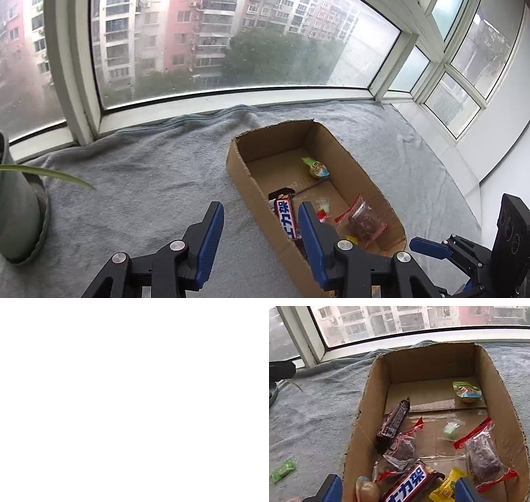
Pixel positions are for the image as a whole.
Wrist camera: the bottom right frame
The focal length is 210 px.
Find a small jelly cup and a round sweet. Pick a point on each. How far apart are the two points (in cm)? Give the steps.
Small jelly cup: pixel (466, 390), depth ≈ 27.8 cm
Round sweet: pixel (367, 492), depth ≈ 20.1 cm
Gap across the image ≈ 17.2 cm
Depth gap = 27.8 − 20.1 = 7.7 cm
Total distance = √(gap across the image² + depth gap²) = √(17.2² + 7.7²) = 18.8 cm
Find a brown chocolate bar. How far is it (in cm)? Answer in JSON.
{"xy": [411, 488], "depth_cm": 20.6}
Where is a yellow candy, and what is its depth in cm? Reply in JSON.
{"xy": [445, 489], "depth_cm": 20.4}
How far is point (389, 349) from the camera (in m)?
0.439
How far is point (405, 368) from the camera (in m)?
0.345
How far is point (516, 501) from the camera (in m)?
0.167
